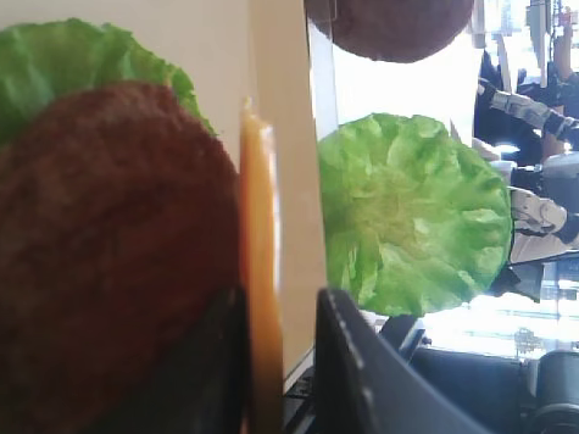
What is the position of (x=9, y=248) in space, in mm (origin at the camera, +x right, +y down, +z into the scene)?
(-53, 6, 113)

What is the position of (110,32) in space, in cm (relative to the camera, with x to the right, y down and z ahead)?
(-4.7, -4.9, 15.5)

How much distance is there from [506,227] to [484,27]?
100.6 cm

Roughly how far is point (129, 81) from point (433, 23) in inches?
7.72

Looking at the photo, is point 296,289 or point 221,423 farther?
point 296,289

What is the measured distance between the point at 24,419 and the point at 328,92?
0.21m

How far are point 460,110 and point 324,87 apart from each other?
32.41 inches

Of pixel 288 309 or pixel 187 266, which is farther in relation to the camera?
pixel 288 309

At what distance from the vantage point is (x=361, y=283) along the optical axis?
0.35 metres

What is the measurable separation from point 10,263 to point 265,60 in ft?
0.60

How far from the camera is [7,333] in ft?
0.37

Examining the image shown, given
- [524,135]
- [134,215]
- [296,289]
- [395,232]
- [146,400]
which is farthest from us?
[524,135]

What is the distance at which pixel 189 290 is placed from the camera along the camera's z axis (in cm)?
16.1

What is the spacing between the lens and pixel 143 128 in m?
0.14

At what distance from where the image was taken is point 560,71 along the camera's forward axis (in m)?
2.55

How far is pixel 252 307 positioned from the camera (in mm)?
102

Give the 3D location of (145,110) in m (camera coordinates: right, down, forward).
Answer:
(-0.034, -0.025, 0.140)

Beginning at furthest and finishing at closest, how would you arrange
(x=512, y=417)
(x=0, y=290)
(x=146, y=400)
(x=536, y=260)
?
1. (x=536, y=260)
2. (x=512, y=417)
3. (x=0, y=290)
4. (x=146, y=400)

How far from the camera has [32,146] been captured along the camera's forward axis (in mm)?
121

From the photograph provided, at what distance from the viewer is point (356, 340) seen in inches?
3.75

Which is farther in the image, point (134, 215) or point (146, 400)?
point (134, 215)

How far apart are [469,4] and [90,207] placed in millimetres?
228

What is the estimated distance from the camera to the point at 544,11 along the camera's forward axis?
233.7cm
